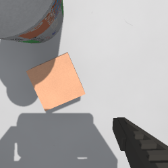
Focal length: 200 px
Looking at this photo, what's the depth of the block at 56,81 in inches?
6.1 in
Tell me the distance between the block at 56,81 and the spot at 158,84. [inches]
4.2 in
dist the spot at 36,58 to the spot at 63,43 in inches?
1.2 in
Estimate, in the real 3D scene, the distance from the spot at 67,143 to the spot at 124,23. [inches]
5.2 in
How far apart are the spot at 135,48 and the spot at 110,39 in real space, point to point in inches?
1.0 in
